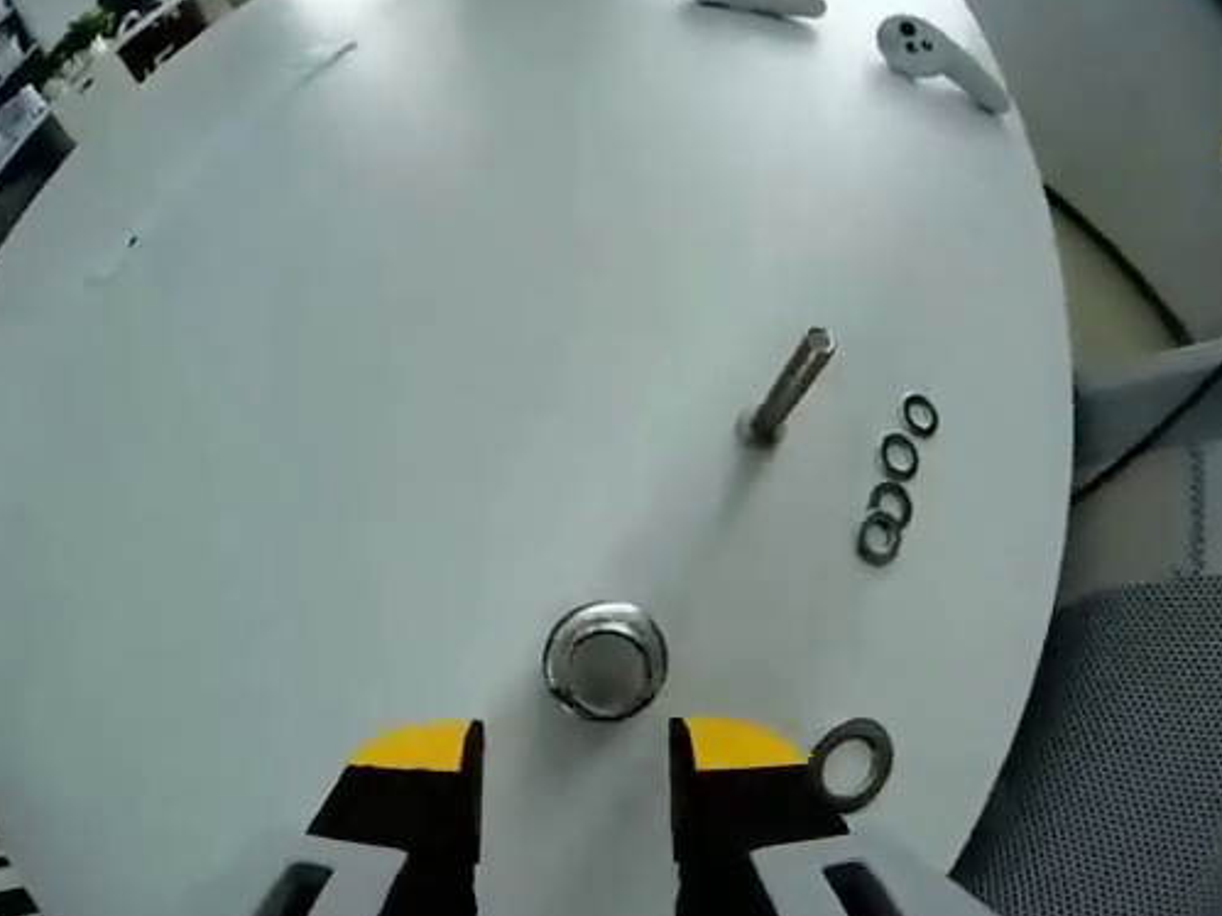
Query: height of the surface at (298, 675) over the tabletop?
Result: 0.0 centimetres
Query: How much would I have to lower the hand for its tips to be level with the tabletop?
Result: 3.7 centimetres
